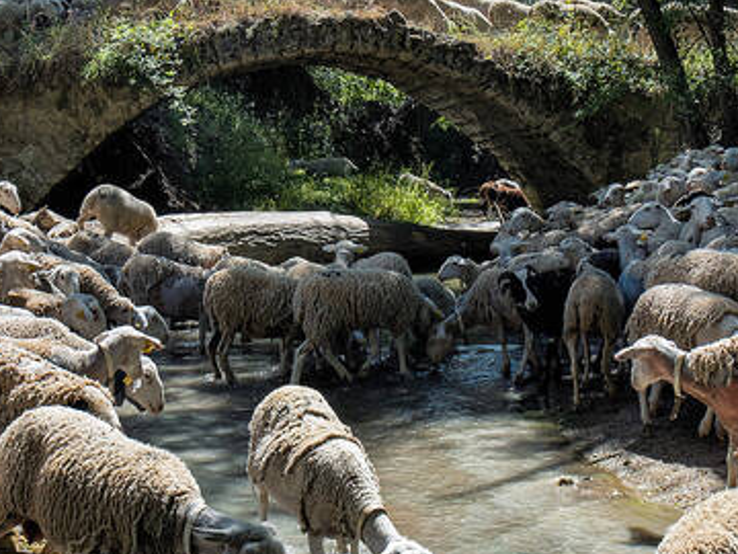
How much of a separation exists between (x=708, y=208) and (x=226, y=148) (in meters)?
15.1

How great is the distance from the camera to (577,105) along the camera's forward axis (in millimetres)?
23611

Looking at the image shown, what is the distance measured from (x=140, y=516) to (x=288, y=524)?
281 cm

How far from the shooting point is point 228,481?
9403 millimetres

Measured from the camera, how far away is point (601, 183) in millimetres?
24087

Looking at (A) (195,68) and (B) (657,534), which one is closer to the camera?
(B) (657,534)

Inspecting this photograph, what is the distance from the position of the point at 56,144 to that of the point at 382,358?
8.87 m

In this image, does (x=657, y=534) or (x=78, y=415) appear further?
(x=657, y=534)

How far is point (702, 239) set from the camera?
12.9 m

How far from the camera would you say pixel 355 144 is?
112ft

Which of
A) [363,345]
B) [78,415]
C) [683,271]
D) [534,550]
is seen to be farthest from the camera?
[363,345]

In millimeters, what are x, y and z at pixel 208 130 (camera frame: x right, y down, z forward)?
(-3268, -2974, 27644)

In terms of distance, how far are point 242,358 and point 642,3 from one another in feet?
32.4

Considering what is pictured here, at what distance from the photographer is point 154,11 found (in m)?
21.6

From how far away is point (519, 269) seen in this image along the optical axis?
41.3ft

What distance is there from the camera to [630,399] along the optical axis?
11.2 metres

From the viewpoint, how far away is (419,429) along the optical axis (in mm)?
11056

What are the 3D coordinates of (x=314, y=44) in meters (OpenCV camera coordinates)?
(-0.87, -3.72, 21.85)

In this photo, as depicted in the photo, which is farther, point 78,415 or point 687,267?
point 687,267

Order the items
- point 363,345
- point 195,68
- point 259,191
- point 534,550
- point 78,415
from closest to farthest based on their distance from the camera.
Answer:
point 78,415 < point 534,550 < point 363,345 < point 195,68 < point 259,191

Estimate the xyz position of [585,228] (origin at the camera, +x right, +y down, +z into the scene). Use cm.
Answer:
(259, -58, 1640)

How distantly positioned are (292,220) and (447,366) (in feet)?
22.7

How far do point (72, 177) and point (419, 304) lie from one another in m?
12.1
